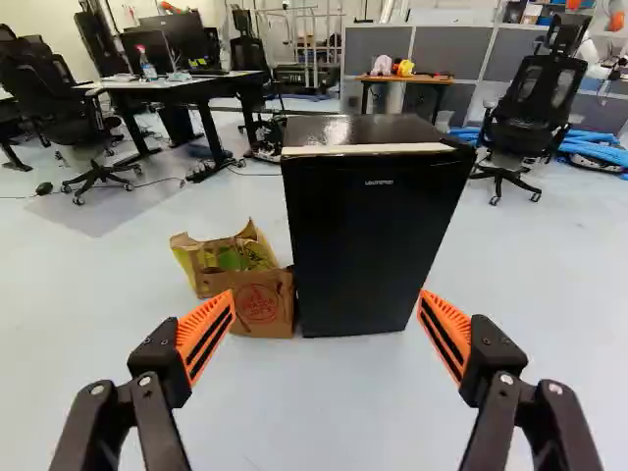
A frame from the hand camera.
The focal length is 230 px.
**Tell me: the yellow-green carton at x=223, y=257 or the point at x=215, y=91, which is nearer the camera?**
yellow-green carton at x=223, y=257

**I'm trying to figure out how much farther back the small table at x=408, y=78 is than the open cardboard box at x=263, y=298. Any idea (feet)?**
5.0

**How far away from the viewer does the point at x=549, y=123 sit (feet)?**
5.0

**What depth would a depth sensor at the camera report for the office chair at x=535, y=104 (feet)?**
4.8

**Distance, the small black fridge at x=378, y=235 to the office chair at x=535, y=104 (feet)?**
5.7

**In terms of distance from the camera, does the small black fridge at x=378, y=235 exceed the point at x=96, y=280? Yes or no?**
no

**Can you tell how far the point at x=472, y=113 is from the camera (feet)?**
9.5

